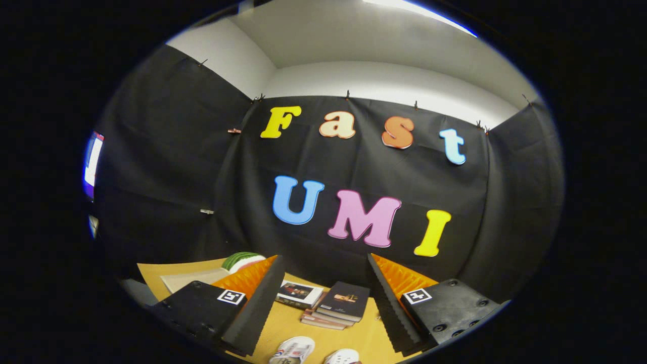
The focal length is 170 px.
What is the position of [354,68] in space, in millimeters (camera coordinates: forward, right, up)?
(1342, 295, 1517)

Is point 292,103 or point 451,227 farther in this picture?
point 292,103

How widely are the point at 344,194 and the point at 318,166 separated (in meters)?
0.251

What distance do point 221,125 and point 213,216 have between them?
34.01 inches

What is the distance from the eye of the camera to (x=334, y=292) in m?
0.510

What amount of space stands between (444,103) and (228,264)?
1912mm

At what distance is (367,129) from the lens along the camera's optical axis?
930mm

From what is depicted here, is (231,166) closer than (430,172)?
No

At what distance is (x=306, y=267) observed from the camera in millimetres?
855

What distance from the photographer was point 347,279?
2.563ft

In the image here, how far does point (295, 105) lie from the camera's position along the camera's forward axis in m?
1.152

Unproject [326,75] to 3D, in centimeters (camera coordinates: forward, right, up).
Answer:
(142.5, -1.2, 144.4)

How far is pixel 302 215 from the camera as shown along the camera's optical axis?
93.0 cm

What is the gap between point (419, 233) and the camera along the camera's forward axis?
73.7 centimetres

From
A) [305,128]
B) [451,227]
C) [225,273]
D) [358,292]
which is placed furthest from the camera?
[305,128]

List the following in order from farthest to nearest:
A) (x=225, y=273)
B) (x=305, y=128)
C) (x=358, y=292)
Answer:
(x=305, y=128)
(x=358, y=292)
(x=225, y=273)

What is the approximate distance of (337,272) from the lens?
807mm

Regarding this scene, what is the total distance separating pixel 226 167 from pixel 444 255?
64.81 inches

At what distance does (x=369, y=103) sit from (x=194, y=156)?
131.7 centimetres

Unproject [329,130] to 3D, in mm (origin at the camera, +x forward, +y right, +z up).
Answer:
(1006, 9, 427)

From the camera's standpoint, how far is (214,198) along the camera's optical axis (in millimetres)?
1073

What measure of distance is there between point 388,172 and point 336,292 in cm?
71.0

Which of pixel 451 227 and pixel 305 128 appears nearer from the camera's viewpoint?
pixel 451 227
